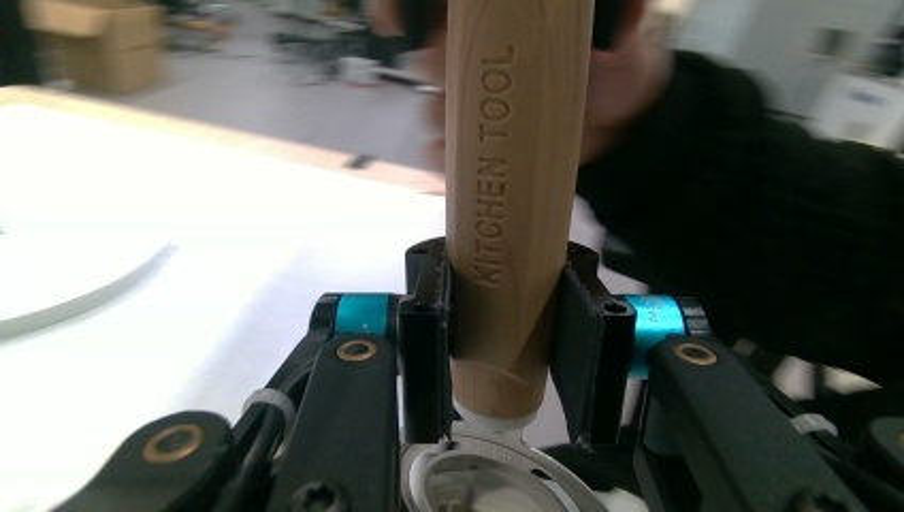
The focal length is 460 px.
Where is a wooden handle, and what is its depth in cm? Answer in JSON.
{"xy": [519, 39], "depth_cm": 7.5}
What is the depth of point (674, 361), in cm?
6.8
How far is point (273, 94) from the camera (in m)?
2.71
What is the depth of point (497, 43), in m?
0.08
